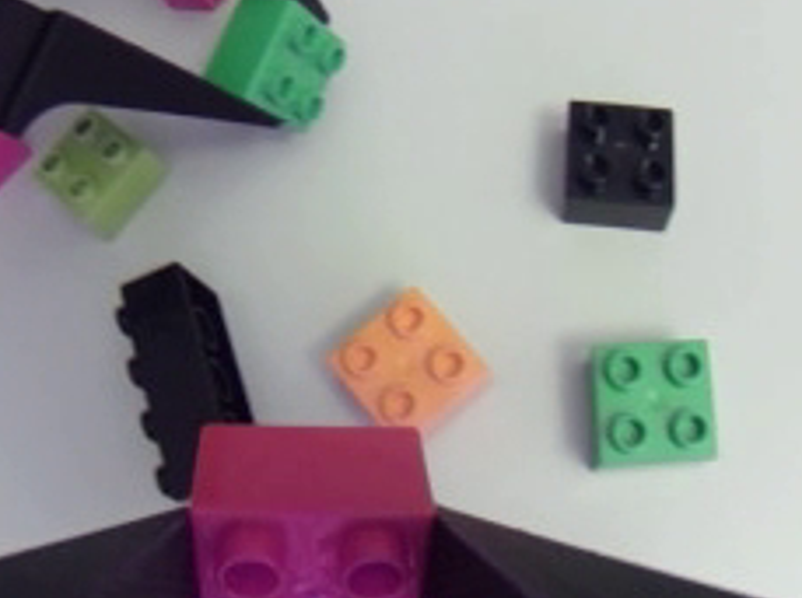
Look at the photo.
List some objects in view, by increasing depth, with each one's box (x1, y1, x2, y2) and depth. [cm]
orange toy brick: [329, 290, 490, 430]; 20.6 cm
black toy brick: [564, 101, 676, 231]; 20.9 cm
black toy brick: [116, 262, 252, 500]; 20.9 cm

